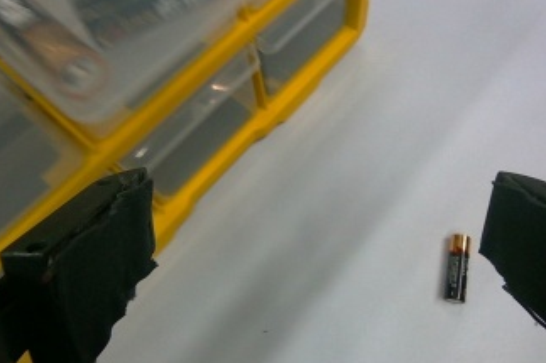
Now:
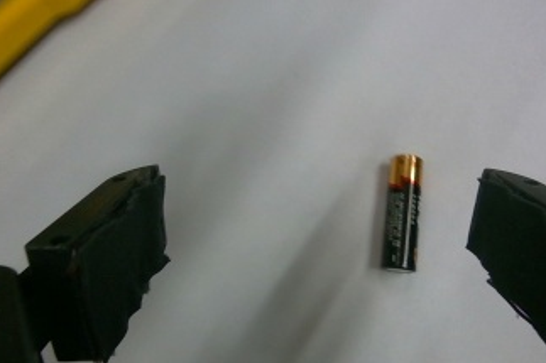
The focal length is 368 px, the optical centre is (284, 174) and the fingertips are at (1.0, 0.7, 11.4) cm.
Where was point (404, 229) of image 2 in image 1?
[459, 277]
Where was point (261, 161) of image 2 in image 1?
[370, 230]
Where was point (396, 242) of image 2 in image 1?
[453, 284]
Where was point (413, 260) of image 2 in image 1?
[463, 296]
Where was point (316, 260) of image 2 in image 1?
[403, 292]
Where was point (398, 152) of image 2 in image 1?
[455, 232]
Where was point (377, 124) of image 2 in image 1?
[443, 213]
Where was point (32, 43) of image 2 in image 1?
[238, 152]
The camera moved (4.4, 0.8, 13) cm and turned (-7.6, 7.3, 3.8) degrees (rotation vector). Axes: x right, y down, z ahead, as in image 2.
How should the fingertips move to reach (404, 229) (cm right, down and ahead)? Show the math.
Match in image 1: (459, 277)
Lens distortion: small, but the shift is too small to rely on once the turn is undone
Depth by eye ≈ 14.7 cm
Right of the camera = (x - centre x) * depth / focal length = (404 - 284) * 14.7 / 368 = 4.8 cm
Down from the camera = (y - centre y) * depth / focal length = (229 - 174) * 14.7 / 368 = 2.2 cm
From the fingertips = (right, down, depth) - fingertips = (4.8, 2.2, 14.7) - (1.0, 0.7, 11.4) = (3.8, 1.5, 3.3) cm
Is that point where the fingertips would close? no
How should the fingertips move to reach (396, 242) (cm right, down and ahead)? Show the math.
Match in image 1: (453, 284)
Lens distortion: small
Corrected for the turn = (453, 284) rotated by (7.6, -7.3, -3.8) degrees = (400, 220)
Disparity in y = 220 - 242 = -22 px
Pixels from centre = 220 - 174 = 46 px
Depth = (focal length * move down - pixels from centre * move ahead) / disparity = (368 * 0.8 - 46 * 13) / (-22) = (294.4 - 598) / (-22) = -303.6 / (-22) = 13.8 cm
Right of the camera = (x - centre x) * depth / focal length = (396 - 284) * 13.8 / 368 = 4.2 cm
Down from the camera = (y - centre y) * depth / focal length = (242 - 174) * 13.8 / 368 = 2.6 cm
From the fingertips = (right, down, depth) - fingertips = (4.2, 2.6, 13.8) - (1.0, 0.7, 11.4) = (3.2, 1.9, 2.4) cm
Is that point where the fingertips would close? no
